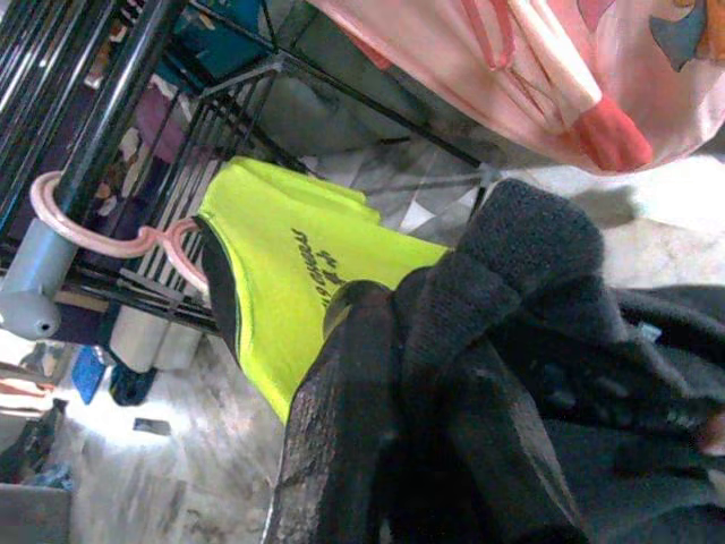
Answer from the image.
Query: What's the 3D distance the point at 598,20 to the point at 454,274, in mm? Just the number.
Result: 520
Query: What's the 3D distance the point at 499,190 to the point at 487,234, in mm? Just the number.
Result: 8
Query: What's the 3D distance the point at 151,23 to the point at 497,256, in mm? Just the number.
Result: 249
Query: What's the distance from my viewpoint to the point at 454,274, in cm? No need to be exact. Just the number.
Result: 7
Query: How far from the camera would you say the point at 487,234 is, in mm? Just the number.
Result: 67
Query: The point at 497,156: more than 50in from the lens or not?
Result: No.
